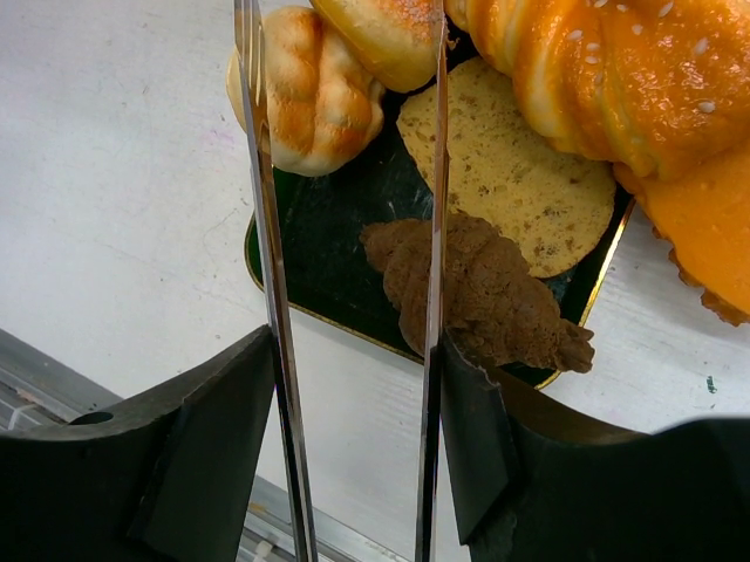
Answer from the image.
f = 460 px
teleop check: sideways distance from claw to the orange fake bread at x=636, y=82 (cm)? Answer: right 9.2 cm
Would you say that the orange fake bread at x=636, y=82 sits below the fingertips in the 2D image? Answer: no
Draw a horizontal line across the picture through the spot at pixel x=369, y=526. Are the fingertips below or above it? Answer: above
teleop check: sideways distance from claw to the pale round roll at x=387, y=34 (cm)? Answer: right 1.0 cm
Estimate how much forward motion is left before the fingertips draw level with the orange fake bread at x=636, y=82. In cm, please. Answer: roughly 6.5 cm
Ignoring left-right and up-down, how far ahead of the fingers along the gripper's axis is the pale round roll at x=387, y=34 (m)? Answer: roughly 0.115 m
